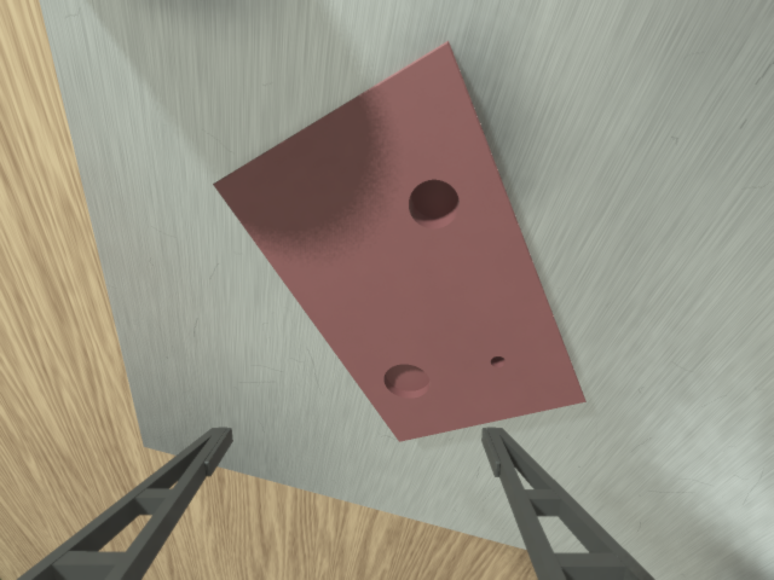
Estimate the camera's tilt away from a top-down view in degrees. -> 33
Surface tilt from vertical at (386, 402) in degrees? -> 90
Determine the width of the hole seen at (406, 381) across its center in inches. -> 1
